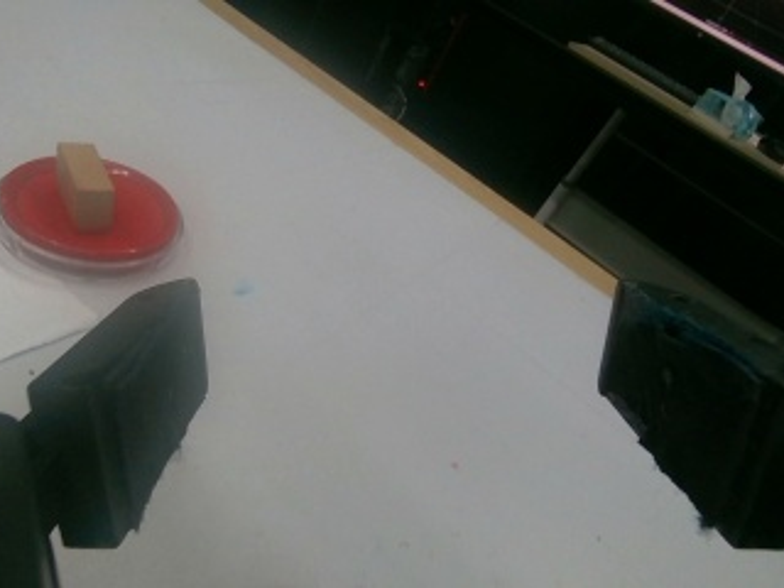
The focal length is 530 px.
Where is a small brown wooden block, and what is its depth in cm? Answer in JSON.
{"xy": [86, 187], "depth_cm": 21.7}
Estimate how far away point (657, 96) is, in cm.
106.2
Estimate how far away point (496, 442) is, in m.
0.258
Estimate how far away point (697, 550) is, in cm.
26.0
